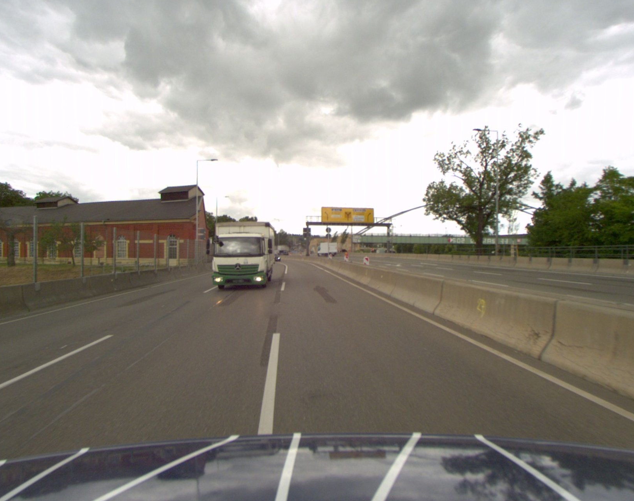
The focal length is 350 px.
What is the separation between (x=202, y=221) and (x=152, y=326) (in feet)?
111

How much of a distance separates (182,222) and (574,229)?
33.5 m

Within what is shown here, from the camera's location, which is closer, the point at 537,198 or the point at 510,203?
the point at 537,198

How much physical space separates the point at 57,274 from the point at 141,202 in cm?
1785

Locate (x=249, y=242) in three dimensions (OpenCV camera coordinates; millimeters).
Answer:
(-3225, -383, 16433)

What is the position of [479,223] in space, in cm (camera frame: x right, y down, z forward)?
(1969, -323, 4466)

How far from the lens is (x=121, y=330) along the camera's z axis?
787 cm

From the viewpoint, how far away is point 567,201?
2673cm

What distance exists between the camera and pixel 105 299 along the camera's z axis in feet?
44.6

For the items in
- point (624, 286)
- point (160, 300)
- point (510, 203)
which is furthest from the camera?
point (510, 203)

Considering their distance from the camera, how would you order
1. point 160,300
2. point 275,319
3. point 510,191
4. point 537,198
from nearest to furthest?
point 275,319 → point 160,300 → point 537,198 → point 510,191

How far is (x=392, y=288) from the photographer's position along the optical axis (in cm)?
1220

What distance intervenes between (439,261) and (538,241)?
10.5m

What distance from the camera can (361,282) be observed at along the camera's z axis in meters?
16.8

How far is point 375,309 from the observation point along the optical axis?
1010 cm

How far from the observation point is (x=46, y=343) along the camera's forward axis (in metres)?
6.71

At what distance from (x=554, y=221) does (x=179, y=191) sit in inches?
1488

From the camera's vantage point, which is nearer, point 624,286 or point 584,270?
point 624,286

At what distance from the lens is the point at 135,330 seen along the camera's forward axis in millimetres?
7935

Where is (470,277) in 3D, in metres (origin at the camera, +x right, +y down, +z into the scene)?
(8.27, 1.51, 19.81)

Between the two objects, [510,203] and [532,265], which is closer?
[532,265]

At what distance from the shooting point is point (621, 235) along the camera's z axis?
2343 cm

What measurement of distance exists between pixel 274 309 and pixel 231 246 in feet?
22.2
